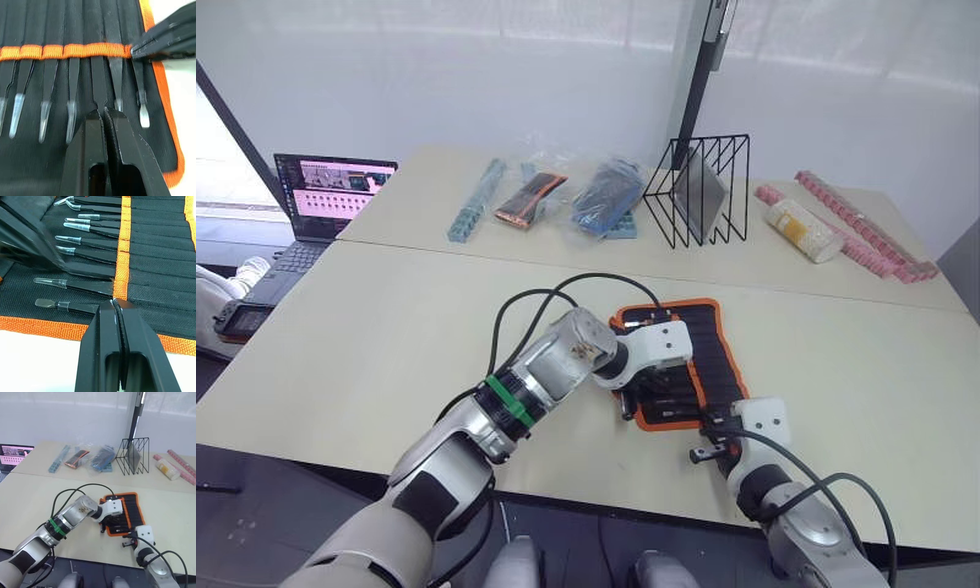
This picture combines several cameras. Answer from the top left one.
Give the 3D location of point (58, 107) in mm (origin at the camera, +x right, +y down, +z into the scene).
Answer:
(-26, 6, 106)

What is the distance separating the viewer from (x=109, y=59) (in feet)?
0.389

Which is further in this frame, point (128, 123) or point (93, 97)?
point (93, 97)

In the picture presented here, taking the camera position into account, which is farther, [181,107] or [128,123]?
[181,107]

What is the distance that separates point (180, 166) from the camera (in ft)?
0.326

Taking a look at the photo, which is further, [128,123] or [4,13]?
[4,13]

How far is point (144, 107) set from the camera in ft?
0.360

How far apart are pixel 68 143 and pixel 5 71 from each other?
0.068 m

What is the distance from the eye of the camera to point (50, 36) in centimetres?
12.1

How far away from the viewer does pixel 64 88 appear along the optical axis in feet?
0.361

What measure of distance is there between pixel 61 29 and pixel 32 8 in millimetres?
33

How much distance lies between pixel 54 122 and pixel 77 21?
0.268 feet

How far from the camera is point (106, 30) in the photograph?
0.126 m

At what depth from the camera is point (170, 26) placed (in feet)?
0.337

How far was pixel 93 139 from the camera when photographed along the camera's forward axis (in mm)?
67

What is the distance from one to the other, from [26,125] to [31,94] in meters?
0.021

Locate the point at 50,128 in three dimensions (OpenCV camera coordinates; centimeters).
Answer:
(-3.0, 1.9, 10.2)

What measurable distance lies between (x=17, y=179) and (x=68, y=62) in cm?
8.0

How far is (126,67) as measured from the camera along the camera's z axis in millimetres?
119

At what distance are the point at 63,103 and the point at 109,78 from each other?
3.7 centimetres

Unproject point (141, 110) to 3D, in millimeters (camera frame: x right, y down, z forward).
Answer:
(29, 8, 109)
